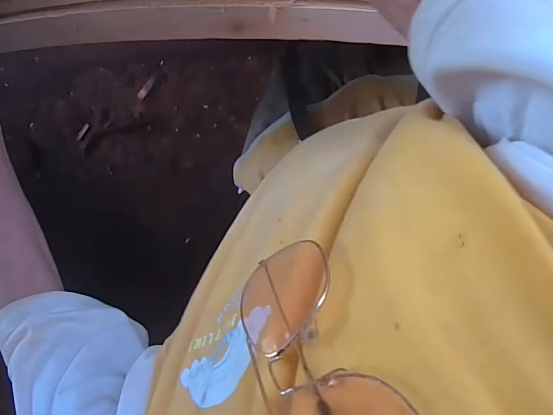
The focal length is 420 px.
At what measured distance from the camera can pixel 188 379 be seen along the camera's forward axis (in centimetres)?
21.8

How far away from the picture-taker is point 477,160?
173mm

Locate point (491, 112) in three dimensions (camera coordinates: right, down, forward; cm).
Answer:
(12.3, -5.5, 21.8)

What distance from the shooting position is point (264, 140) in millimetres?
550

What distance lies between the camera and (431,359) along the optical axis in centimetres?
13.0

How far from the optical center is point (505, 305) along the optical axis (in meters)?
0.127

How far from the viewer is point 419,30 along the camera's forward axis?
0.226 m

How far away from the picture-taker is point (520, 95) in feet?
0.640

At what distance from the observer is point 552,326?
0.112 metres

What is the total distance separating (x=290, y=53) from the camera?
67.7 cm
